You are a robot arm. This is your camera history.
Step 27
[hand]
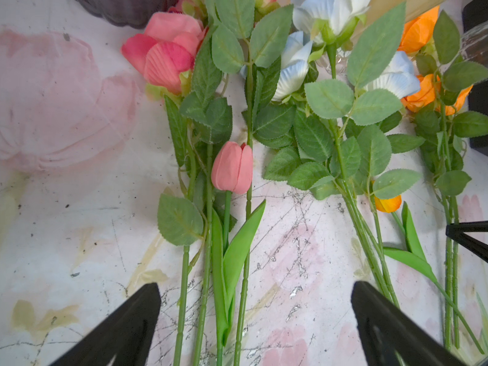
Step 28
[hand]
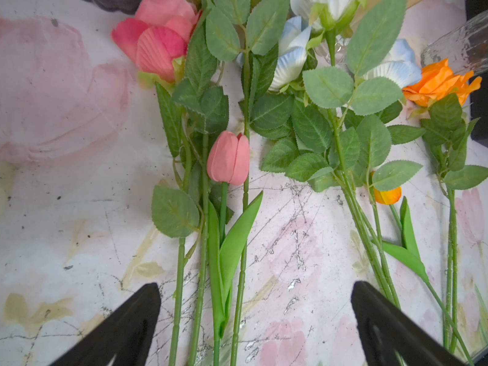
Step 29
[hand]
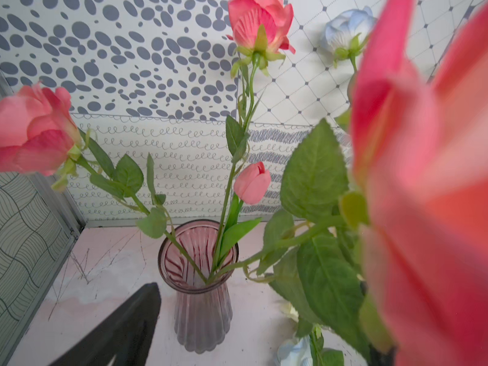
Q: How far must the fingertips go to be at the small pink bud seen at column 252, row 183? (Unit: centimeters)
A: Roughly 13.7 cm
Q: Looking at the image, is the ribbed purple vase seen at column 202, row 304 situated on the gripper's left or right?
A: Left
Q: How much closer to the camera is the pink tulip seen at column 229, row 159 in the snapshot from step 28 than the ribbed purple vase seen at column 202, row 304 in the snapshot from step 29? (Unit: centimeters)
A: 10.2 cm
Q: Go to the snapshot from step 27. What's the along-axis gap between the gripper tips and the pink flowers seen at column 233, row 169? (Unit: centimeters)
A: Roughly 9.8 cm
